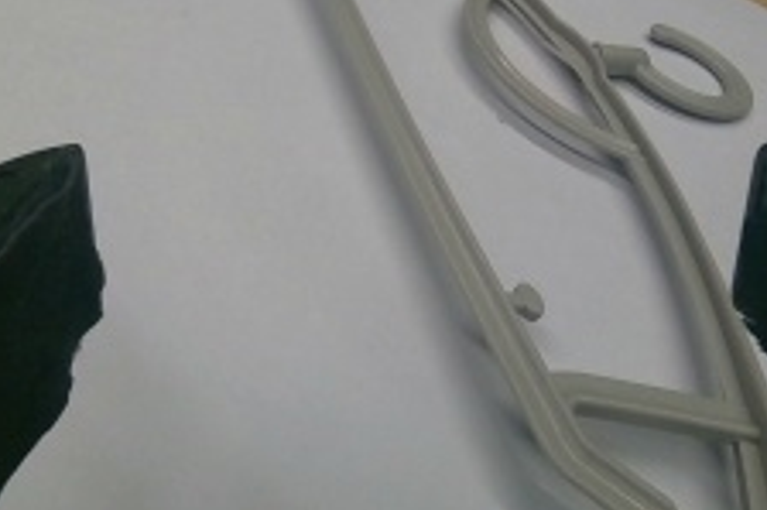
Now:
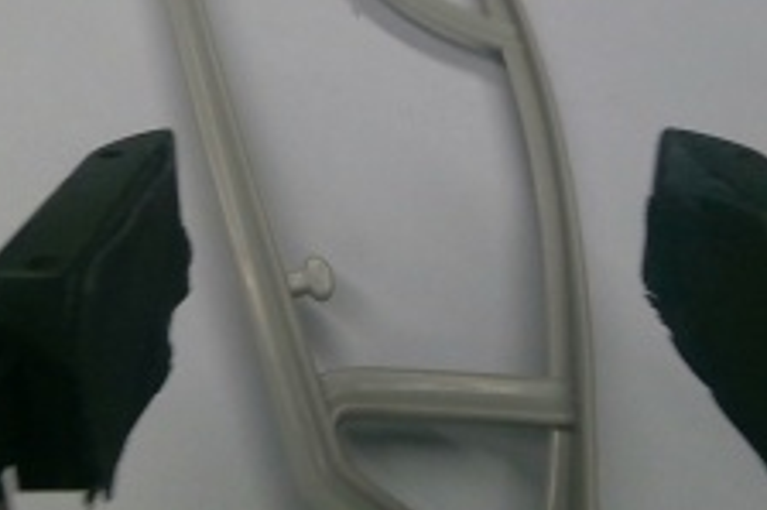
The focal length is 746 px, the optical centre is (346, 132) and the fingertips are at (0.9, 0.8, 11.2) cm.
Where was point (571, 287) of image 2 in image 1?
[729, 338]
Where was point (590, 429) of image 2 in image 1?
out of view
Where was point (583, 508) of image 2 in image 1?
out of view
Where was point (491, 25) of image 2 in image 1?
[618, 142]
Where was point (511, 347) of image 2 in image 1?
[680, 379]
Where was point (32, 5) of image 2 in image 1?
[240, 76]
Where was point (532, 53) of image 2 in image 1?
[656, 163]
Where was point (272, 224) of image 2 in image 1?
[485, 258]
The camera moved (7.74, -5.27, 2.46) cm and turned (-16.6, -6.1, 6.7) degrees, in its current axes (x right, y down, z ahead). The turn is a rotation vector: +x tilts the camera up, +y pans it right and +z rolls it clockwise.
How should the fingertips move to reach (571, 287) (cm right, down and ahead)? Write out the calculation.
Same point in image 1: (729, 338)
Lens distortion: small
Without the rotation = (729, 338) rotated by (16.6, 6.1, -6.7) degrees = (832, 71)
Disparity in x = 832 - 571 = 261 px
Pixels from centre = 832 - 346 = 486 px
Depth = (focal length * move right - pixels from centre * move ahead) / disparity = (746 * 7.74 - 486 * 2.46) / 261 = (5774.04 - 1195.56) / 261 = 4578.48 / 261 = 17.5 cm
Right of the camera = (x - centre x) * depth / focal length = (571 - 346) * 17.5 / 746 = 5.3 cm
Down from the camera = (y - centre y) * depth / focal length = (287 - 132) * 17.5 / 746 = 3.6 cm
From the fingertips = (right, down, depth) - fingertips = (5.3, 3.6, 17.5) - (0.9, 0.8, 11.2) = (4.4, 2.8, 6.3) cm
Between the fingers? no
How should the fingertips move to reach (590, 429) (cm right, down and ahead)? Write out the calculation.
Same point in image 1: out of view, so can't triangulate
Depth by eye ~ 15.3 cm
Right of the camera = (x - centre x) * depth / focal length = (590 - 346) * 15.3 / 746 = 5.0 cm
Down from the camera = (y - centre y) * depth / focal length = (429 - 132) * 15.3 / 746 = 6.1 cm
From the fingertips = (right, down, depth) - fingertips = (5.0, 6.1, 15.3) - (0.9, 0.8, 11.2) = (4.1, 5.3, 4.1) cm
Between the fingers? no
